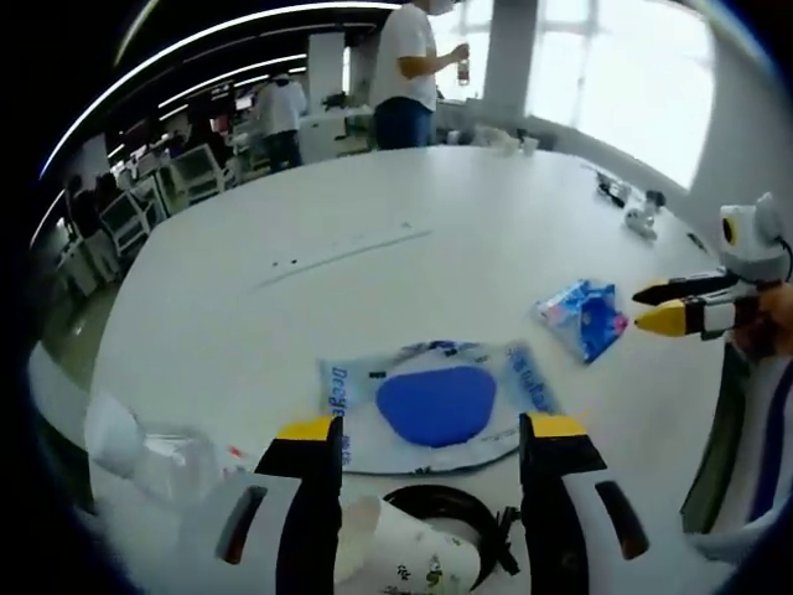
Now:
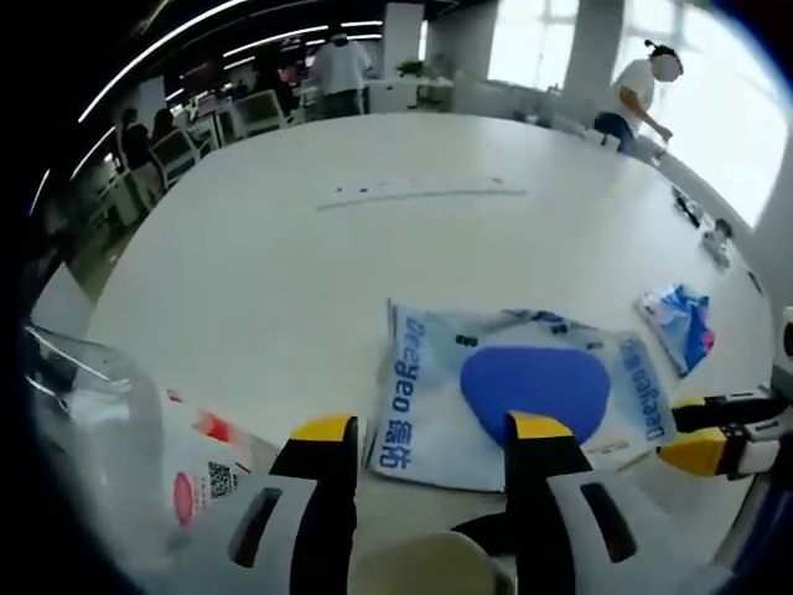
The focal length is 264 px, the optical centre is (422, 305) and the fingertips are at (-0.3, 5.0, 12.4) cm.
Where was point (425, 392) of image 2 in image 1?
[352, 414]
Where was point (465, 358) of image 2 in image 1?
[378, 388]
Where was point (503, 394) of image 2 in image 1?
[407, 408]
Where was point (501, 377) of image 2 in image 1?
[404, 396]
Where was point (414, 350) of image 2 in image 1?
[340, 388]
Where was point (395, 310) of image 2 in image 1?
[323, 364]
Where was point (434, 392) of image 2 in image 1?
[359, 413]
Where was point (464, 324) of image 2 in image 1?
[375, 363]
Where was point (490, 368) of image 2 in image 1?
[398, 392]
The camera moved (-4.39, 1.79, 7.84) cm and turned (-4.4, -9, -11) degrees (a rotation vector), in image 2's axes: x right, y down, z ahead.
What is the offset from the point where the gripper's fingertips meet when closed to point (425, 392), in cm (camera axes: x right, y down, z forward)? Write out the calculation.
Match in image 1: (352, 414)
Lens distortion: too large to triangulate
Depth by eye ≈ 15.0 cm
Right of the camera ≈ 0.2 cm
Down from the camera ≈ 5.1 cm
Offset = (right, down, depth) - fingertips = (0.2, 5.1, 15.0) - (-0.3, 5.0, 12.4) = (0.5, 0.1, 2.6) cm
If I closed now, would that point be between the fingertips? no
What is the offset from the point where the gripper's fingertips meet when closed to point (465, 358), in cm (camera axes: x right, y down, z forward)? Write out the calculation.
Match in image 1: (378, 388)
Lens distortion: too large to triangulate
Depth by eye ≈ 16.5 cm
Right of the camera = (x - centre x) · depth / focal length = (465 - 422) · 16.5 / 264 = 2.7 cm
Down from the camera = (y - centre y) · depth / focal length = (358 - 305) · 16.5 / 264 = 3.3 cm
Offset = (right, down, depth) - fingertips = (2.7, 3.3, 16.5) - (-0.3, 5.0, 12.4) = (3.0, -1.7, 4.1) cm
If I closed now, would that point be between the fingertips? no
